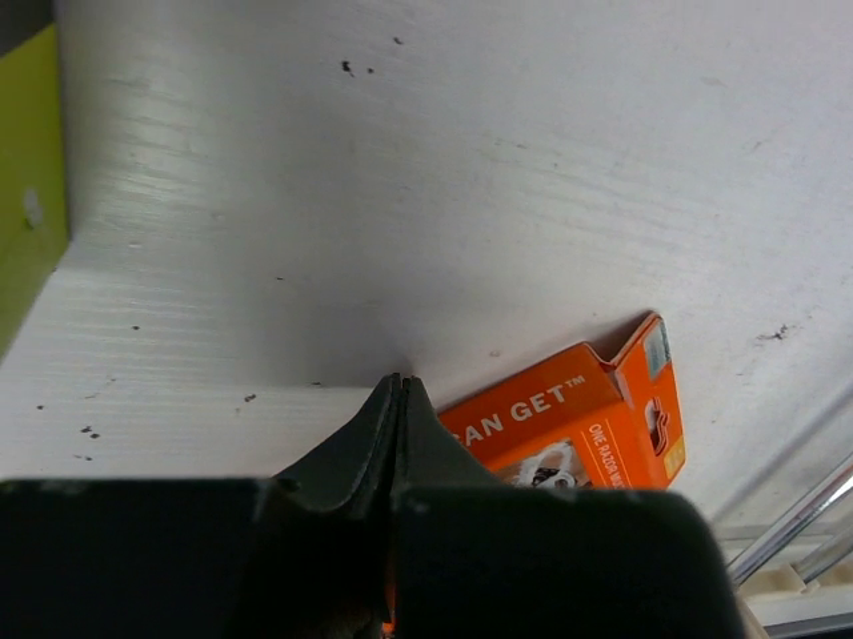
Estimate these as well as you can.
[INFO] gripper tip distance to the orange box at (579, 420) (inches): 2.0
